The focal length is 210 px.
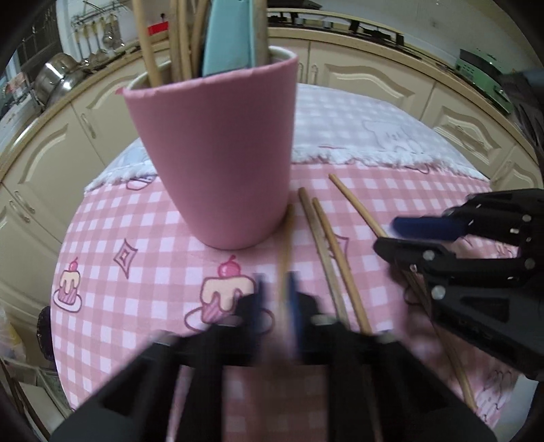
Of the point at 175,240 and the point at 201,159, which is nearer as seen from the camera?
the point at 201,159

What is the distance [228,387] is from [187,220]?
0.105m

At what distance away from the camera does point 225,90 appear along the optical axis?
0.173 feet

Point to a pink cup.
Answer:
(218, 153)

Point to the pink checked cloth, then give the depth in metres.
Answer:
(143, 272), 0.128 metres

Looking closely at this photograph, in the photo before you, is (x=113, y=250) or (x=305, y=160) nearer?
(x=113, y=250)

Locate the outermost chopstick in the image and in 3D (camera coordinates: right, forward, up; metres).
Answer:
(357, 204), at (0.067, 0.158, 0.018)

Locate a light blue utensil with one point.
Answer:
(228, 37)

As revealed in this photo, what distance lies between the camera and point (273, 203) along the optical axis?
118 mm

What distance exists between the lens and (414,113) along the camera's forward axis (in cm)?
49.1

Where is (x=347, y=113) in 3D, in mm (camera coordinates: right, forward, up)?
(97, 237, 152)

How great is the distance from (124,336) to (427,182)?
30.4cm

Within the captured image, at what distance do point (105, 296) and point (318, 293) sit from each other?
15.8cm

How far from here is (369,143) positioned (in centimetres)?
20.2

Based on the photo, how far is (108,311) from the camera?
0.110 meters

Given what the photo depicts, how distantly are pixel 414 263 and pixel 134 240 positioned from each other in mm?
197

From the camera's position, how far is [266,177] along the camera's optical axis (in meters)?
0.097

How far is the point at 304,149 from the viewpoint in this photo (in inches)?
7.45

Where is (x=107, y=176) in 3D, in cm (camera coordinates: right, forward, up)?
(-19.1, 17.9, 5.8)

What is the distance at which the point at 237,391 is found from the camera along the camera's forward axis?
9.1cm

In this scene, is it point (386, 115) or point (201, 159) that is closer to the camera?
point (201, 159)
